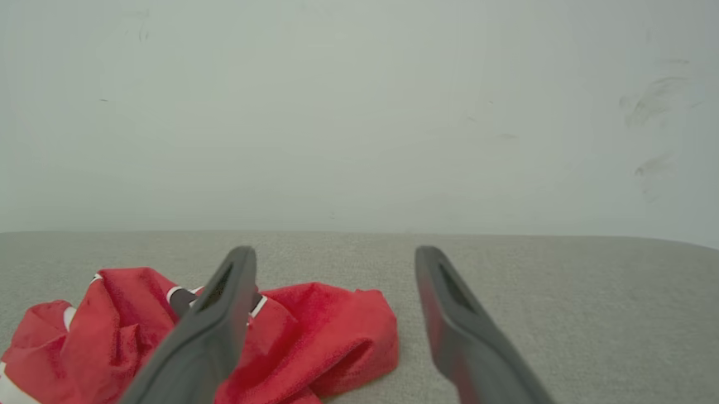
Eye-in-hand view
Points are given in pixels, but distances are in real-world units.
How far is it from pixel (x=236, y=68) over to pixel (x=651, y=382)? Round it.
About 63 centimetres apart.
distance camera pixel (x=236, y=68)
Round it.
63 centimetres or so.
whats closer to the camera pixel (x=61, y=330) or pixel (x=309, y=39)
Pixel (x=61, y=330) sits closer.
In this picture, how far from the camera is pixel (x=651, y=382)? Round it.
Depth: 26 centimetres.
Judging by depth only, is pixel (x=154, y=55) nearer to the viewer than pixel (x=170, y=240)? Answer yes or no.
No.
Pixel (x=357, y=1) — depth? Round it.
Close to 58 centimetres.
